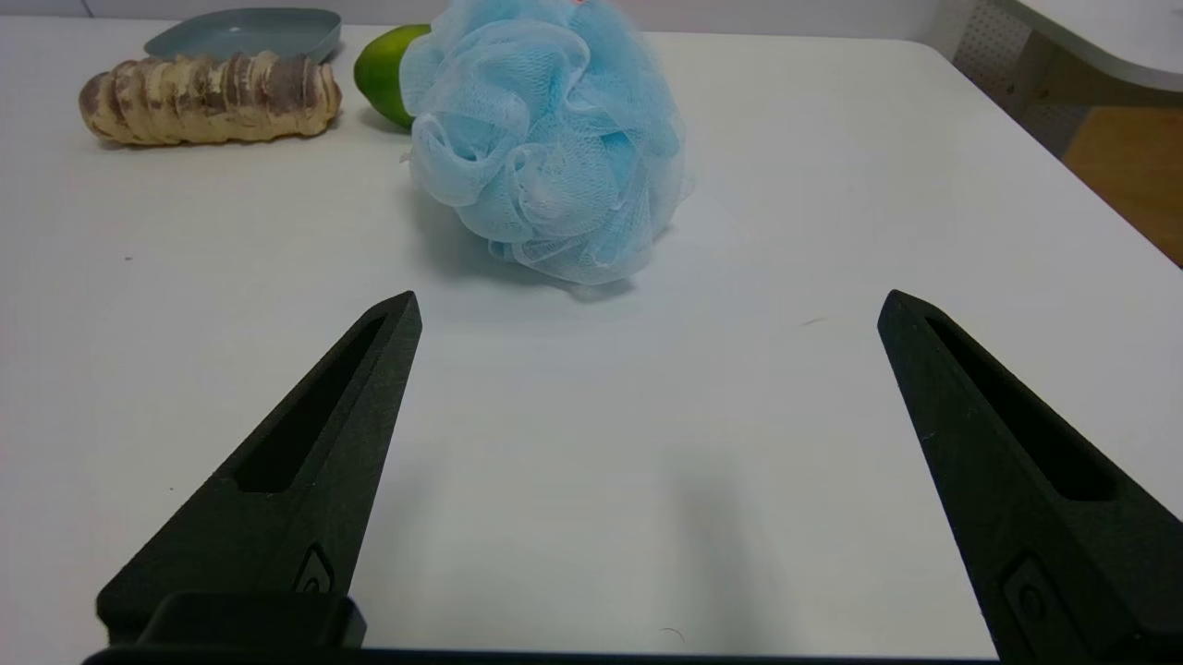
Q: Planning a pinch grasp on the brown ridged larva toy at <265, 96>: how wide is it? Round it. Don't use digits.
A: two inches
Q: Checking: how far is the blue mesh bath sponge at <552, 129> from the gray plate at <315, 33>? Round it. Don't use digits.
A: sixteen inches
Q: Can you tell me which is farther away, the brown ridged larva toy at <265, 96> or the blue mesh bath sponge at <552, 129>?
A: the brown ridged larva toy
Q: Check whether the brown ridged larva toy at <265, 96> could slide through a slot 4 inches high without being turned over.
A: yep
